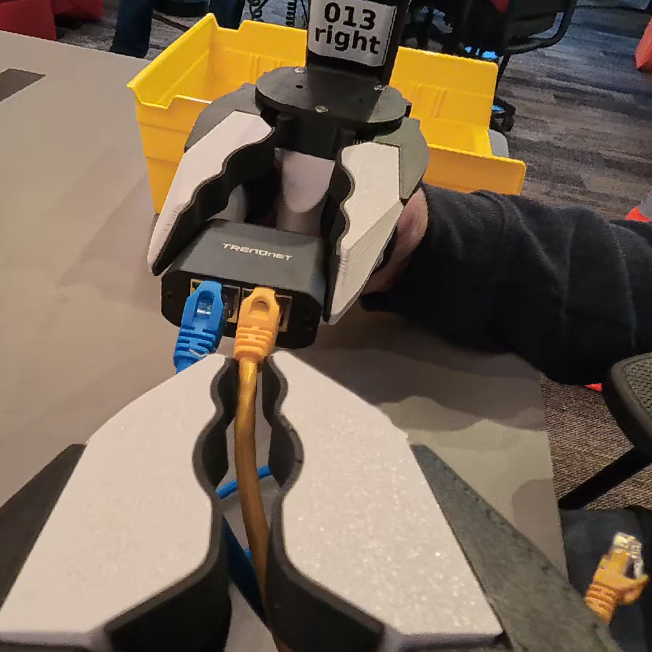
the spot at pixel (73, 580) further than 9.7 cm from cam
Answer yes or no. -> no
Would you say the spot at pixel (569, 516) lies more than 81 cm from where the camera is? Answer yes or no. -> no
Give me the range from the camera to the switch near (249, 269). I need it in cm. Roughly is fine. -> The depth is 17 cm.
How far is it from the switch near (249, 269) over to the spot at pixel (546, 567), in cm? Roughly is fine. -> About 12 cm.
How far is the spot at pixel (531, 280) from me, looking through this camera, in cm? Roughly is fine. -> The spot at pixel (531, 280) sits about 35 cm away.
